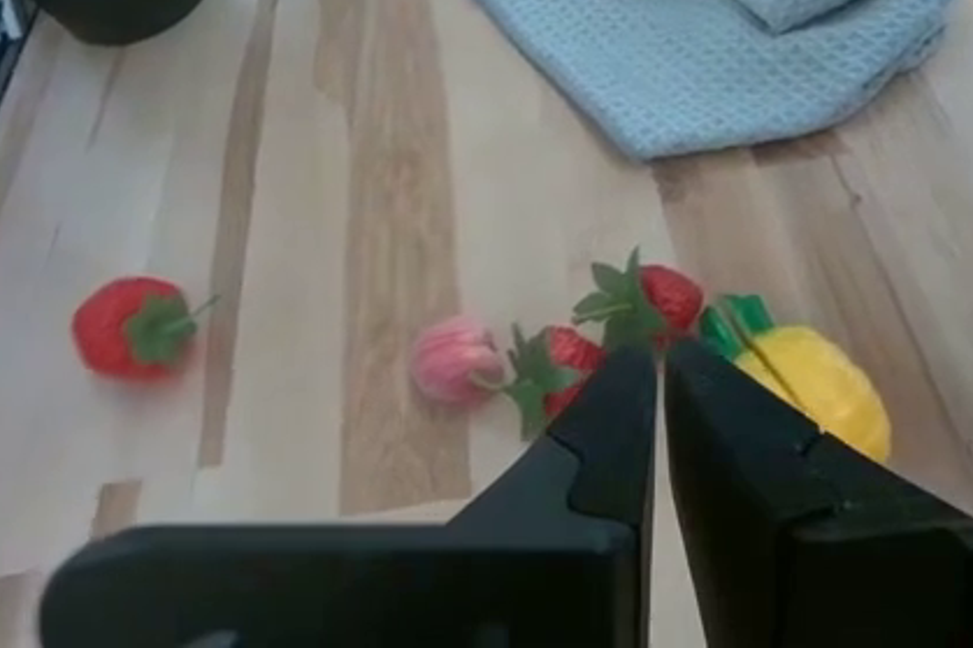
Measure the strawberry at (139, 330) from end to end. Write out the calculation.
True span ≈ 3.9 cm
Endpoints: (83, 302), (184, 353)
Apparent span = √((184 - 83)² + (353 - 302)²) = 113 px
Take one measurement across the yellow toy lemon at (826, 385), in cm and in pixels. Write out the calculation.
True span ≈ 6.8 cm
Endpoints: (713, 305), (889, 429)
Apparent span = √((889 - 713)² + (429 - 305)²) = 215 px
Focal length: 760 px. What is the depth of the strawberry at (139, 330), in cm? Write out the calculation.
Distance = focal length × true span / apparent span = 760 × 3.9 / 113 = 26.2 cm
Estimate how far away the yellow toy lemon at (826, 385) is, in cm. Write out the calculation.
Distance = focal length × true span / apparent span = 760 × 6.8 / 215 = 24.0 cm
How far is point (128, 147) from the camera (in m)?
0.362
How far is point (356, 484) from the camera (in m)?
0.261
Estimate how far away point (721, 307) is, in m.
0.259
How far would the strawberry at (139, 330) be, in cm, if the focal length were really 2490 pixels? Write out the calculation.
Distance = focal length × true span / apparent span = 2490 × 3.9 / 113 = 85.9 cm
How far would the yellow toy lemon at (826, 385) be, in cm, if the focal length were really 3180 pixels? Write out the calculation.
Distance = focal length × true span / apparent span = 3180 × 6.8 / 215 = 100.6 cm
